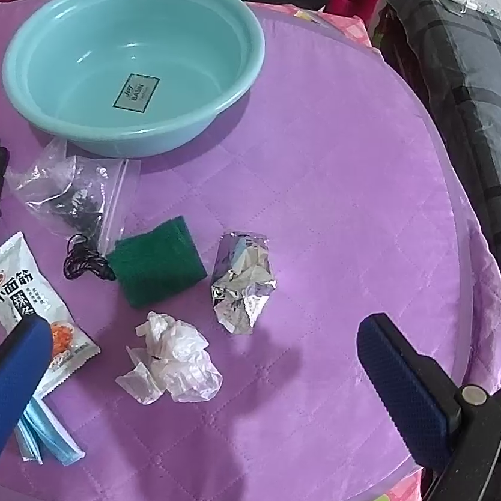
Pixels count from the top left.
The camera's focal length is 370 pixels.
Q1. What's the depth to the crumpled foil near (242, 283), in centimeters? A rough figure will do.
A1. Measured from the camera, the crumpled foil near (242, 283) is 28 centimeters away.

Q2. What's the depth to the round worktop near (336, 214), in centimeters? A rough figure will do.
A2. Measured from the camera, the round worktop near (336, 214) is 36 centimeters away.

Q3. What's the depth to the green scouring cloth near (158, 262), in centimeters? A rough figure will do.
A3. Measured from the camera, the green scouring cloth near (158, 262) is 32 centimeters away.

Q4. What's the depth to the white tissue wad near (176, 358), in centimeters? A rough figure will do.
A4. Measured from the camera, the white tissue wad near (176, 358) is 26 centimeters away.

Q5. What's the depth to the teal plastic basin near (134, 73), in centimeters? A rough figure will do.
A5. Measured from the camera, the teal plastic basin near (134, 73) is 44 centimeters away.

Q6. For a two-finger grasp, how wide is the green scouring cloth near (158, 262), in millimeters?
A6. The true width of the green scouring cloth near (158, 262) is 75 millimeters.

